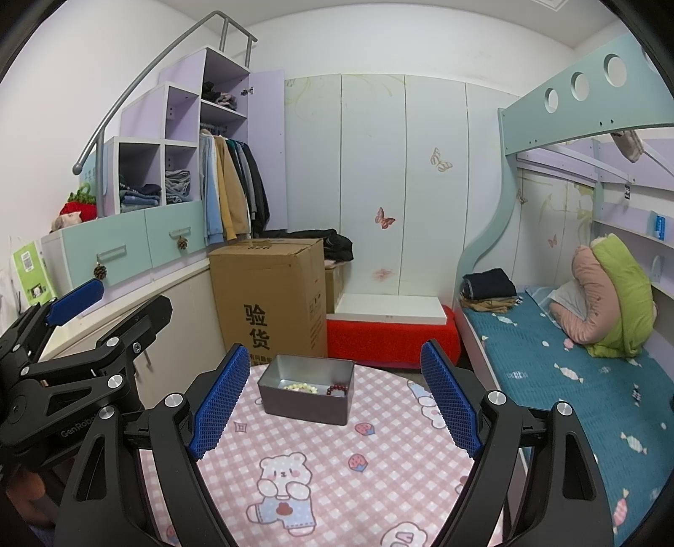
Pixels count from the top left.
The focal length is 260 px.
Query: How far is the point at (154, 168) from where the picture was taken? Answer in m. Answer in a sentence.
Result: Measured from the camera, the point at (154, 168) is 0.854 m away.
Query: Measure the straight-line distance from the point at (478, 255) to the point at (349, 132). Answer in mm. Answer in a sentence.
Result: The point at (478, 255) and the point at (349, 132) sit about 1121 mm from each other.
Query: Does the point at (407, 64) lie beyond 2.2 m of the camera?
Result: no
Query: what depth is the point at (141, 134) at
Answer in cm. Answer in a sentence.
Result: The estimated depth of the point at (141, 134) from the camera is 80.0 cm.
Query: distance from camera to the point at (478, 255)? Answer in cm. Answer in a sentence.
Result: From the lens, the point at (478, 255) is about 147.7 cm away.
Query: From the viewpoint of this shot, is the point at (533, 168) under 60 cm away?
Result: no
